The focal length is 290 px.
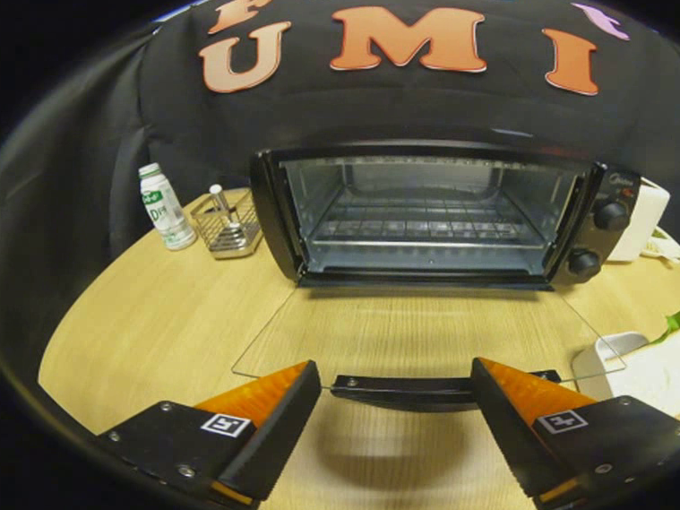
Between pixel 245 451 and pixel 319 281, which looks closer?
pixel 245 451

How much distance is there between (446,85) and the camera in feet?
1.725

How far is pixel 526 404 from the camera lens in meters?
0.081

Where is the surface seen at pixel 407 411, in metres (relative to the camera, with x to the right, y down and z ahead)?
(0.049, 0.147, 0.203)

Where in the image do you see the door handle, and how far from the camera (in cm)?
(401,390), 17.7 cm

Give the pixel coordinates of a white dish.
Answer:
[606, 353]

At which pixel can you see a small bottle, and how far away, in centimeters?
[164,209], 45.4 centimeters

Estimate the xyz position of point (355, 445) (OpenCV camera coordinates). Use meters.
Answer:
(0.003, 0.170, 0.183)

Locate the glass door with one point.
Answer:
(423, 332)

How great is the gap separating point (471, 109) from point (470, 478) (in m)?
0.738

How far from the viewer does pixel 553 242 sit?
0.235 meters

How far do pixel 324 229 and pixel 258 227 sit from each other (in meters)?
0.164

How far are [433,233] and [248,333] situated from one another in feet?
0.853

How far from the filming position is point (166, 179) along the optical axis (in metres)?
0.443

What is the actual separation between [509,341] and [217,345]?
31.0 centimetres

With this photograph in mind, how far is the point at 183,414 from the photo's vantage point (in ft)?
0.261

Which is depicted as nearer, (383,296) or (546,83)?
(383,296)

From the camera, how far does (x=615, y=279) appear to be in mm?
275

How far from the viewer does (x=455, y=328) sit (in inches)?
10.66

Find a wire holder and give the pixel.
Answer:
[228,224]

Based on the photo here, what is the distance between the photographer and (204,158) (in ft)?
2.633

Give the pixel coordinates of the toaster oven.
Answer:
(432, 215)

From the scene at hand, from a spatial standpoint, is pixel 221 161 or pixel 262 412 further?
pixel 221 161
